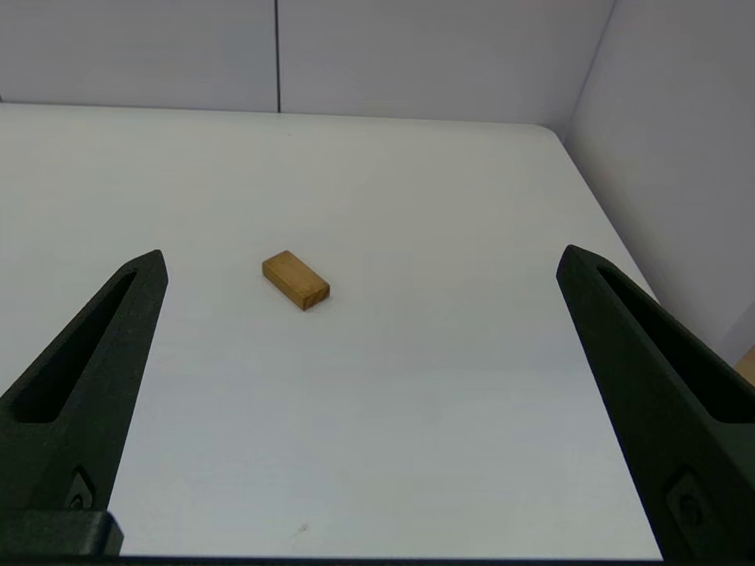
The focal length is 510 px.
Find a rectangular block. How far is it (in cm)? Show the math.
Pixel: (295, 280)
Endpoints: (270, 258), (320, 302)
Size in pixels = sqrt((320 - 270)^2 + (302 - 258)^2) = 67 px
Physical size ≈ 5.9 cm
Distance = focal length * physical size / size in pixels = 510 * 5.9 / 67 = 44.9 cm
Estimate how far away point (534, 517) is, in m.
0.296
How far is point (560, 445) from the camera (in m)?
0.333
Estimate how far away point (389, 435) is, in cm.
33.7
